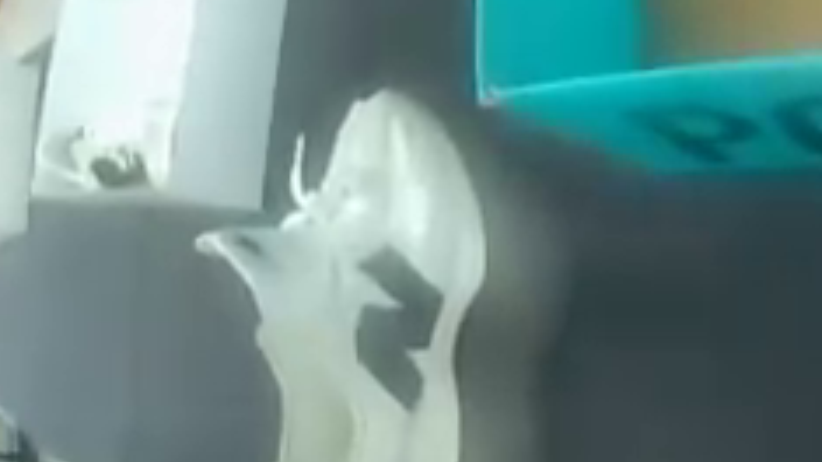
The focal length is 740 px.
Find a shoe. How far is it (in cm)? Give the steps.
Pixel: (362, 281)
Opposite edges: (256, 337), (480, 280)
Apparent size = sqrt((480 - 256)**2 + (337 - 280)**2) = 231 px
Real size ~ 14.7 cm
Depth = focal length * real size / apparent size = 740 * 14.7 / 231 = 47.1 cm
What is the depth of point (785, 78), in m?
0.208
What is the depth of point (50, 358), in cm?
105.7
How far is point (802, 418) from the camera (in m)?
0.314
